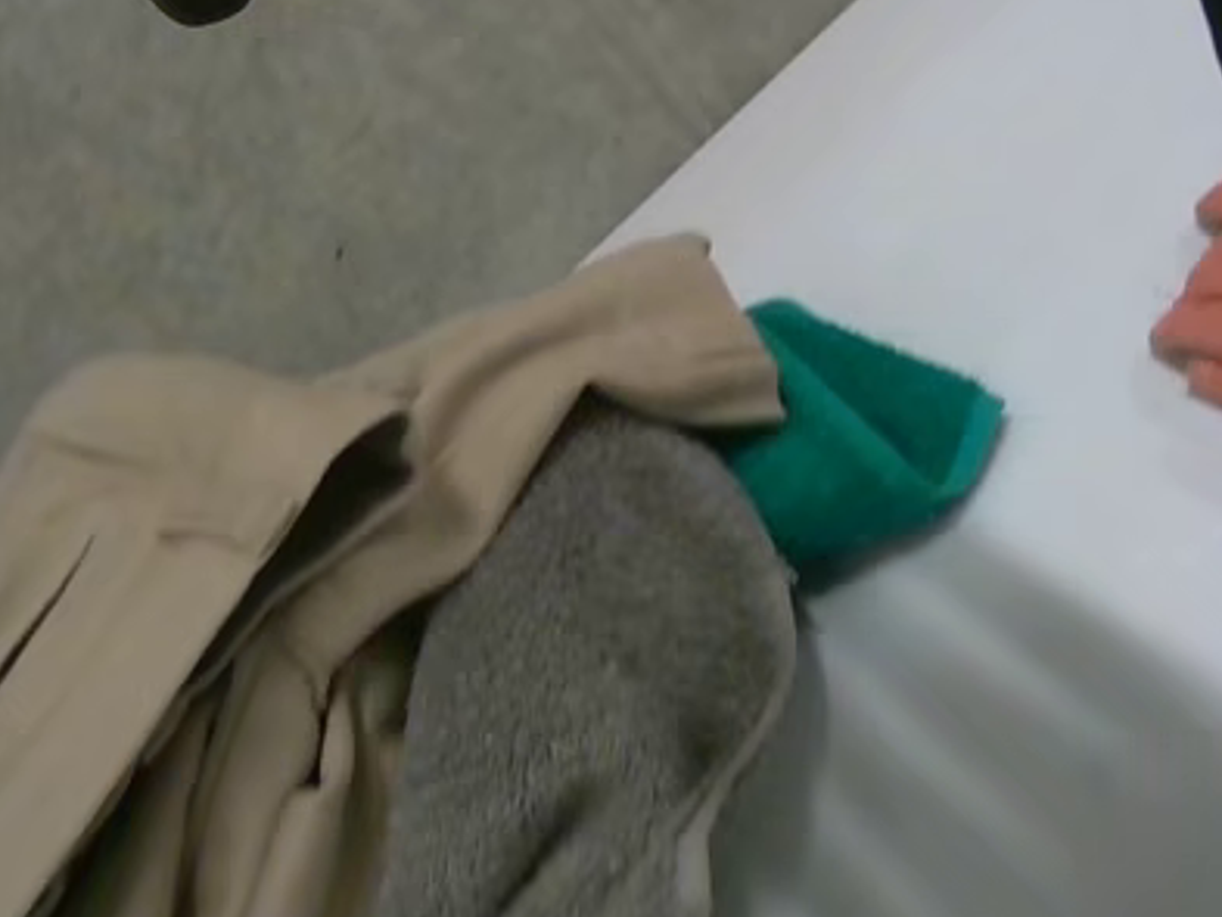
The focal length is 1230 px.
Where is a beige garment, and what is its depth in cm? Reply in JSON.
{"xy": [129, 843], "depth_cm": 23.0}
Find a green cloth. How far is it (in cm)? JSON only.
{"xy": [881, 442], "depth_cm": 32.1}
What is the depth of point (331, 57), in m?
0.662
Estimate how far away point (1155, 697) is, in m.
0.245
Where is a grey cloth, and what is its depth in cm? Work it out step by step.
Position in the image: (604, 666)
Edges: (409, 703), (741, 770)
Size in pixels = sqrt((741 - 409)^2 + (770 - 703)^2) = 339 px
Physical size: about 7.3 cm
Depth = focal length * physical size / size in pixels = 1230 * 7.3 / 339 = 26.5 cm
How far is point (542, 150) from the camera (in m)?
0.711
